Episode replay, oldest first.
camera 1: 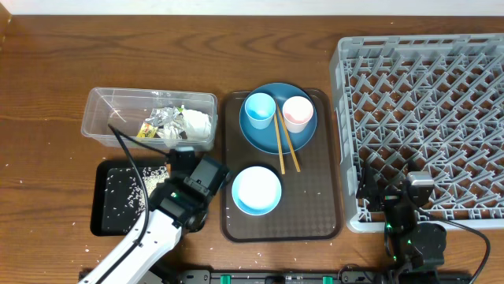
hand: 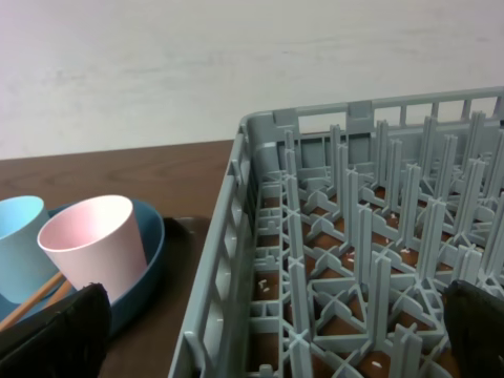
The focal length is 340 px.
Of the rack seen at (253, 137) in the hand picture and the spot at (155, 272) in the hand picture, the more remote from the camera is the rack seen at (253, 137) in the hand picture.
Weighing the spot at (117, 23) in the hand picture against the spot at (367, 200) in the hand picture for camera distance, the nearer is the spot at (367, 200) in the hand picture.
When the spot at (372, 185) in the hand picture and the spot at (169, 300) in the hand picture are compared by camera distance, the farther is the spot at (372, 185) in the hand picture.
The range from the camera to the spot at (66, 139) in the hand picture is 66.7 centimetres.
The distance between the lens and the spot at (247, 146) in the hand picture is 40.5 centimetres.
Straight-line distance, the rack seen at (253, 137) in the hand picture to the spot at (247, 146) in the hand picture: 3.4 centimetres.
